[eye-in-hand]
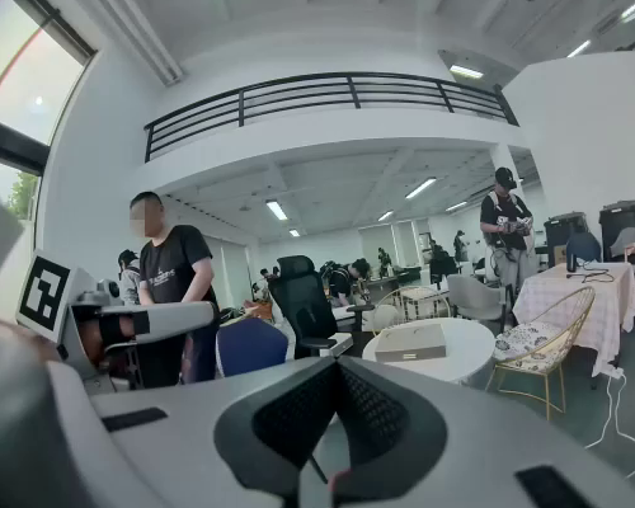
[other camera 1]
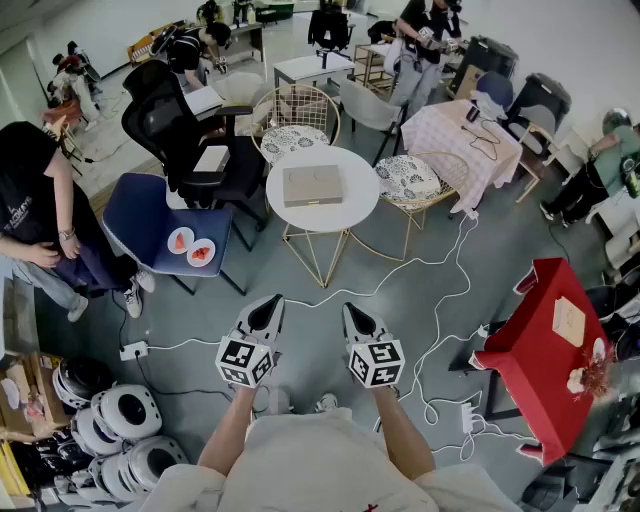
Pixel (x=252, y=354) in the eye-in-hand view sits 1.0m from the camera.
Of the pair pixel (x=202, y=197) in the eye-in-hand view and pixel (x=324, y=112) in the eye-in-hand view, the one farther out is pixel (x=202, y=197) in the eye-in-hand view.
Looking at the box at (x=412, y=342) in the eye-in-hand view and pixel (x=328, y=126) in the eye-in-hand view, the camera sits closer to the box at (x=412, y=342) in the eye-in-hand view.
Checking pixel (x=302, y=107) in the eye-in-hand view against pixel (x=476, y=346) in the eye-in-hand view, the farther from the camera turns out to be pixel (x=302, y=107) in the eye-in-hand view.
